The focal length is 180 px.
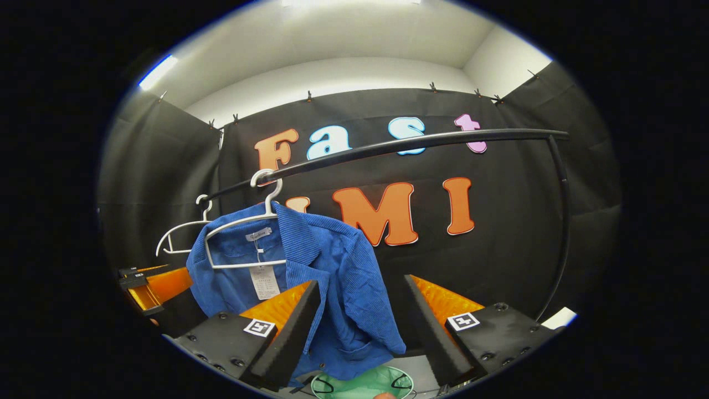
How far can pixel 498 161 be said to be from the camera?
2.565ft

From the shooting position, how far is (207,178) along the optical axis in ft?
2.47

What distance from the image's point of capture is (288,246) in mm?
271

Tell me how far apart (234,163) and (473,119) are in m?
1.55

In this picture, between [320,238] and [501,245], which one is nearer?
[320,238]

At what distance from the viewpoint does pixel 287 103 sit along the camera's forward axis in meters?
0.92

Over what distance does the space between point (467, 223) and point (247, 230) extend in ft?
2.94

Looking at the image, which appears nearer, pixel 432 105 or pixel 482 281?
pixel 482 281

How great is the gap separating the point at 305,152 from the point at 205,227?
2.310 ft

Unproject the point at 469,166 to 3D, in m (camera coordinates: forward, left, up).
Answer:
(0.790, -0.609, 0.223)

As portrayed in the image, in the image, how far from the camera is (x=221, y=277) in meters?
0.24

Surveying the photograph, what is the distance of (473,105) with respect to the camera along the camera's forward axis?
879 millimetres

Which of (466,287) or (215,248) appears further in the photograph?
(466,287)

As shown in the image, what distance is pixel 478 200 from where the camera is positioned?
76.0cm

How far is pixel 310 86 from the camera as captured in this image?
0.98 metres

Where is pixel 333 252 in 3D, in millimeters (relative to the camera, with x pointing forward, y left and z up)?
(335, 43, -111)

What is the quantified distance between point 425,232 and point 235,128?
4.293 feet
